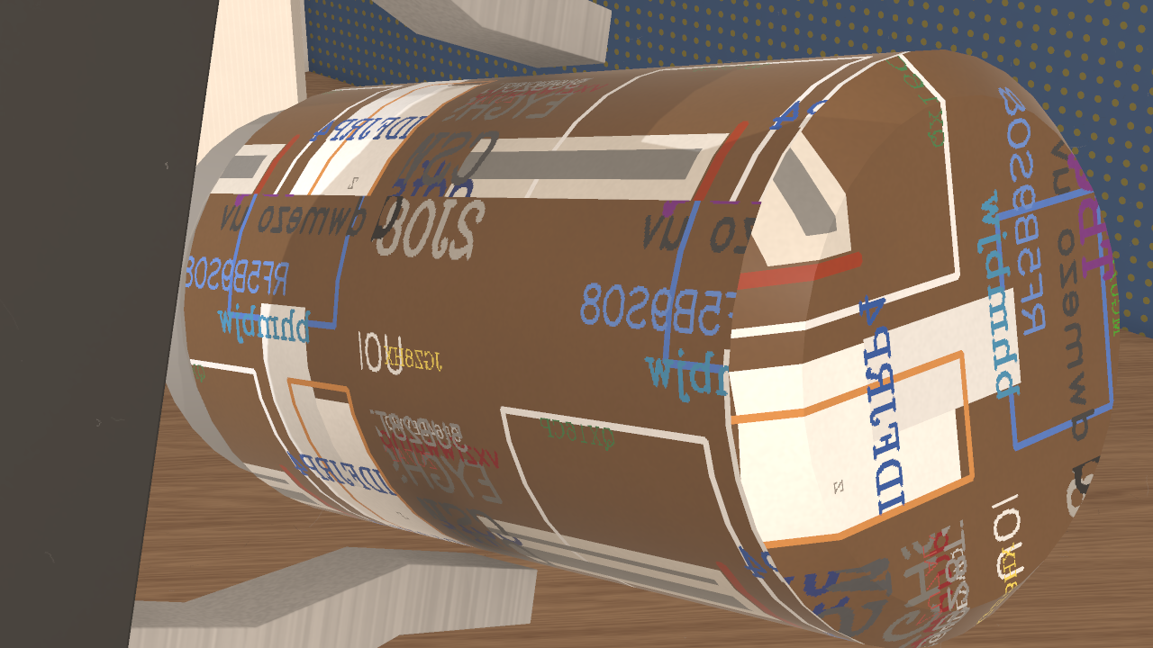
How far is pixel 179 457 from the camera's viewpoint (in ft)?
7.54

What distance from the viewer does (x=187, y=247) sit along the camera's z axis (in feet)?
1.04

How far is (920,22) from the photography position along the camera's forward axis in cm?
273.7

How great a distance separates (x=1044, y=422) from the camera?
24.5 centimetres

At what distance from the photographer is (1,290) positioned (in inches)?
7.90

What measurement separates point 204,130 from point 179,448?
2.674 feet

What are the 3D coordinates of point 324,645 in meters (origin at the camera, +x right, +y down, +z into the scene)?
(-0.035, 0.044, 0.252)

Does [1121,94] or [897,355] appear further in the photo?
[1121,94]

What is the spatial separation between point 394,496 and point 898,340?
0.09 meters

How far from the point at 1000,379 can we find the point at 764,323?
42 millimetres

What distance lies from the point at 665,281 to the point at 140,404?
6.4 centimetres

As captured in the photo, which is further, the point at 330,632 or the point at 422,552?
the point at 422,552

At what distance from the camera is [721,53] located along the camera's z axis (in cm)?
305.2

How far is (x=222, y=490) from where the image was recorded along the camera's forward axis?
7.270 feet

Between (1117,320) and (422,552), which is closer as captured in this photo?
(1117,320)

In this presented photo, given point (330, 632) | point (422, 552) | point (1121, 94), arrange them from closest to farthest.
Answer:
point (330, 632)
point (422, 552)
point (1121, 94)

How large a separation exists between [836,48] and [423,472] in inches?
105.24

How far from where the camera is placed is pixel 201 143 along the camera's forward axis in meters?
2.98

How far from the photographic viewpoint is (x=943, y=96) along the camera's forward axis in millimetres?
227

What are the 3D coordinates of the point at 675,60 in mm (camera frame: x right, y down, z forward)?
(169, -451, 3135)

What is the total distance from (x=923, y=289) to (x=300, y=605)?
0.310ft

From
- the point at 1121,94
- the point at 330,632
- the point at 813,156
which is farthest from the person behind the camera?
the point at 1121,94

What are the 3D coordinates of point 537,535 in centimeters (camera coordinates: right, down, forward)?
(-0.6, 3.0, 26.0)
